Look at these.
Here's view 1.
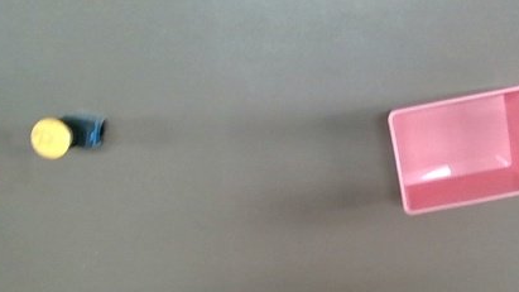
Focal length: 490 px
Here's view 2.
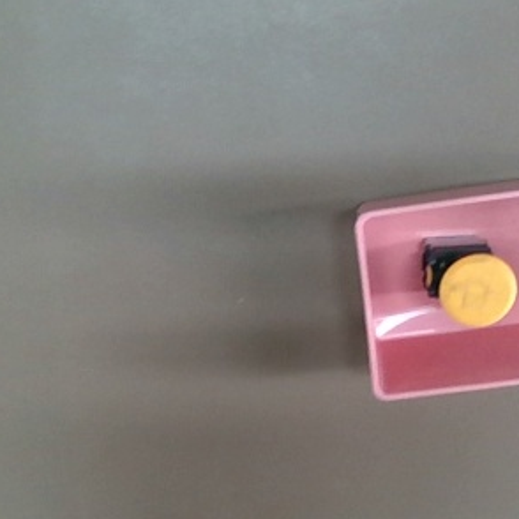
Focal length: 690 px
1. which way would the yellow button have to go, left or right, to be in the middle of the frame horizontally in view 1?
right
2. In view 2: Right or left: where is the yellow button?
right
